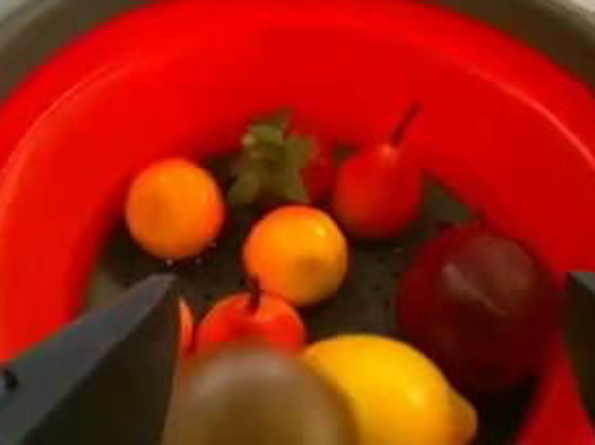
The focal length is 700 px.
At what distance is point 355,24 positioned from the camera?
0.743 ft

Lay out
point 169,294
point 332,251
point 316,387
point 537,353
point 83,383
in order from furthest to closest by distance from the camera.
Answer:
1. point 332,251
2. point 537,353
3. point 316,387
4. point 169,294
5. point 83,383

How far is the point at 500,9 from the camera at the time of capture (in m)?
0.21

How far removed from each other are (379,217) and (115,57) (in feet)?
0.31

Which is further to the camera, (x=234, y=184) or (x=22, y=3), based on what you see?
(x=234, y=184)

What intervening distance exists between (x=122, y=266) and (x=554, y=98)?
0.14 meters

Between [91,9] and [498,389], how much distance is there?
0.16 metres

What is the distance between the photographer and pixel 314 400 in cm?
15.3

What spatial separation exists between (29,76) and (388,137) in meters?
0.11

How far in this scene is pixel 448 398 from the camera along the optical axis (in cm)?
17.3

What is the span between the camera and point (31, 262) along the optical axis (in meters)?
0.19

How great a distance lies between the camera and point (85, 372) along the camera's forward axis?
2.90 inches

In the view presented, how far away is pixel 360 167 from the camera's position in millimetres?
226

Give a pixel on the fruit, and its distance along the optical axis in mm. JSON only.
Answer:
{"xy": [299, 253], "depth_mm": 209}

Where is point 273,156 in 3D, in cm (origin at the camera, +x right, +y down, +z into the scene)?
(-0.7, -2.1, 22.6)

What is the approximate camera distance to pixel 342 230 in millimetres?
227

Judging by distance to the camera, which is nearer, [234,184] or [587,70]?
[587,70]

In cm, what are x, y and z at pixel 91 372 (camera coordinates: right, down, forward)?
(-2.1, 1.5, 7.4)

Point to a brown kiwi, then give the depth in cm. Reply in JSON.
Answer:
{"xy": [254, 439], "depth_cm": 14.4}
